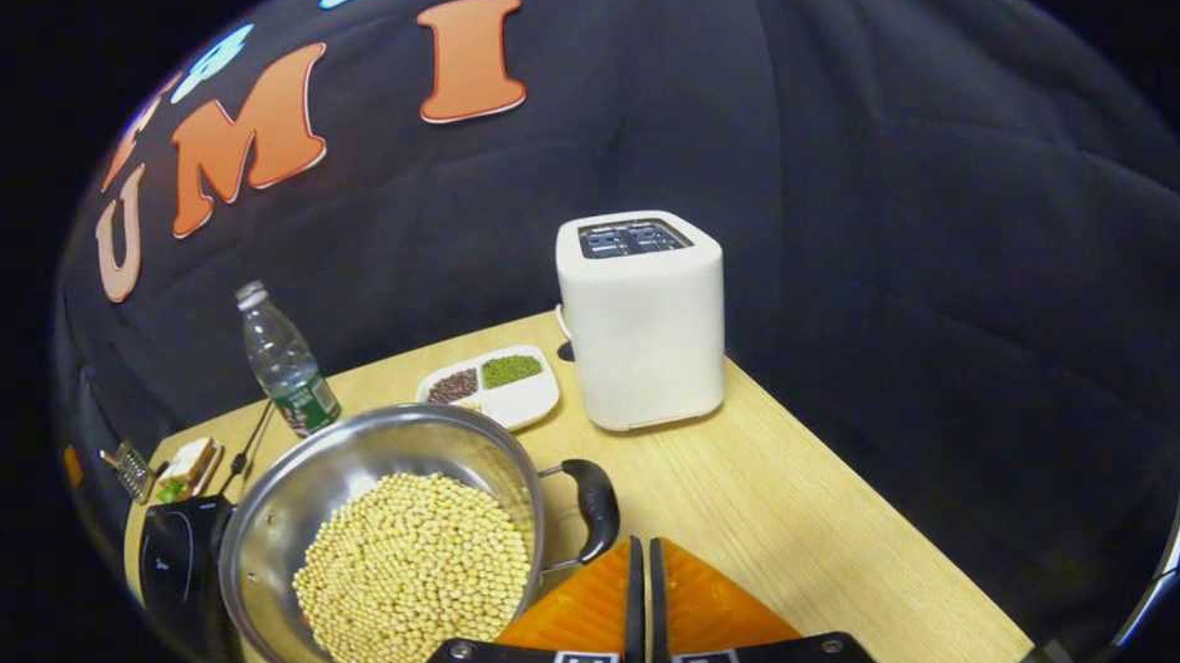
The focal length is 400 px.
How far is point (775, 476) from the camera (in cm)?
27.8
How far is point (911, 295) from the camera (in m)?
0.544
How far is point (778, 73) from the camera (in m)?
0.546
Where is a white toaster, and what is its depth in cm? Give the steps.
Pixel: (635, 259)
Endpoints: (561, 322), (724, 317)
Size in pixels = √((724 − 561)² + (322 − 317)²) = 163 px
Real size ≈ 11.8 cm
Distance from the camera = focal length × real size / size in pixels = 400 × 11.8 / 163 = 29.0 cm
